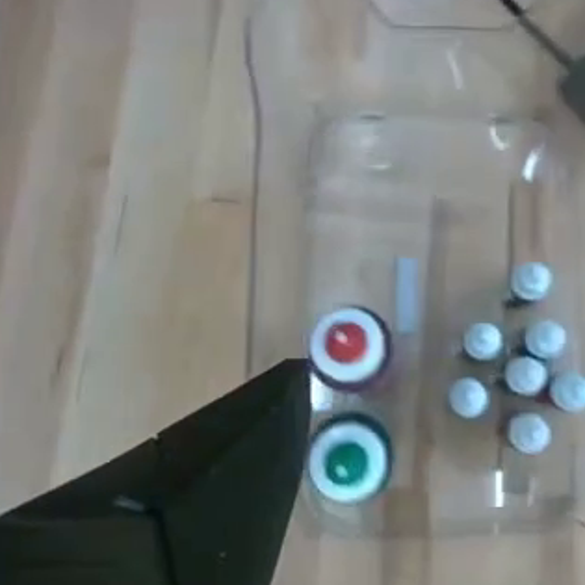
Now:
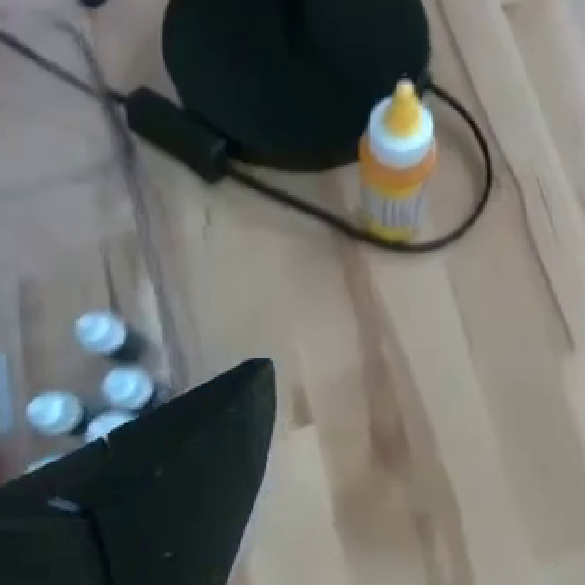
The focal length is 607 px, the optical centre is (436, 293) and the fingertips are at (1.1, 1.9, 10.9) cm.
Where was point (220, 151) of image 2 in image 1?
out of view
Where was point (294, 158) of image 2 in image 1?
out of view
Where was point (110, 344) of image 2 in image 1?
[539, 295]
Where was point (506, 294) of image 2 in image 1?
out of view
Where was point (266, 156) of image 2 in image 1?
out of view
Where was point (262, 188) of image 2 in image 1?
out of view
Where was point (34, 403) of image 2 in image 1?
[479, 330]
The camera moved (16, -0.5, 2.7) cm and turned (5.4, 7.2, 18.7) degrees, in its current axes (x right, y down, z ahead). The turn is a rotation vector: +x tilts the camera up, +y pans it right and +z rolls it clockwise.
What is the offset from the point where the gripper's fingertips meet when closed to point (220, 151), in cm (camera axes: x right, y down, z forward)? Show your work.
Match in image 1: out of view, so can't triangulate
Depth by eye ~ 31.9 cm
Right of the camera ~ -11.5 cm
Down from the camera ~ -7.5 cm
Offset = (right, down, depth) - fingertips = (-11.5, -7.5, 31.9) - (1.1, 1.9, 10.9) = (-12.6, -9.4, 21.0) cm
Between the fingers? no
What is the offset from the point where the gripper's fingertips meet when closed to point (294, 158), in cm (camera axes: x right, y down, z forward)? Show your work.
Match in image 1: out of view, so can't triangulate
Depth by eye ~ 33.3 cm
Right of the camera = (x - centre x) * depth / focal length = (294 - 436) * 33.3 / 607 = -7.8 cm
Down from the camera = (y - centre y) * depth / focal length = (158 - 293) * 33.3 / 607 = -7.4 cm
Offset = (right, down, depth) - fingertips = (-7.8, -7.4, 33.3) - (1.1, 1.9, 10.9) = (-8.9, -9.3, 22.4) cm
Between the fingers? no
